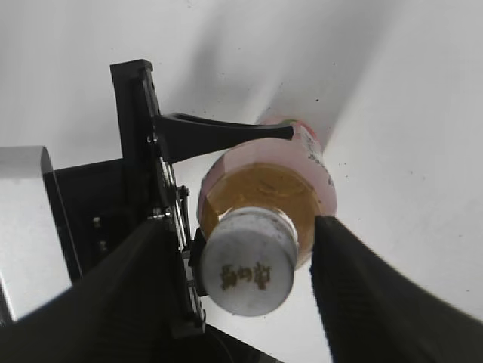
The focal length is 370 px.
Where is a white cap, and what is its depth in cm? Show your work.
Position in the image: (249, 257)
Edges: (241, 315), (255, 207)
Apparent span = √((255 - 241)² + (315 - 207)²) = 109 px
Actual span ≈ 3.1 cm
Depth = focal length · actual span / apparent span = 370 · 3.1 / 109 = 10.5 cm
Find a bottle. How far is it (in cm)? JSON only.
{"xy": [264, 193], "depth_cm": 13.5}
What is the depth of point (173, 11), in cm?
31.5
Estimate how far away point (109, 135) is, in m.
0.34
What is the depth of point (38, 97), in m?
0.35
